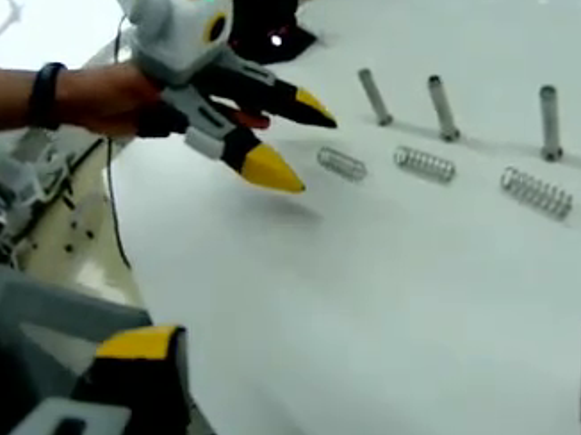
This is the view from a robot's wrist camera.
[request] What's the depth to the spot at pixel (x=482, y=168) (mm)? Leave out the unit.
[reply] 244
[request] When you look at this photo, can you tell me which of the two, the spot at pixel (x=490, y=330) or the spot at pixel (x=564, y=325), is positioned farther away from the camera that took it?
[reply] spot at pixel (x=490, y=330)
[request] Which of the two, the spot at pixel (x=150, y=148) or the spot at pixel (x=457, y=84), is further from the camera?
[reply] spot at pixel (x=150, y=148)
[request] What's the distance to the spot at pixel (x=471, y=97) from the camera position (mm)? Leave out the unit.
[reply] 298
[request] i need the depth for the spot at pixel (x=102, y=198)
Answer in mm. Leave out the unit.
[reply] 2833
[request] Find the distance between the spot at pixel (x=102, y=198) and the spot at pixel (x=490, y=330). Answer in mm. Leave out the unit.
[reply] 3147
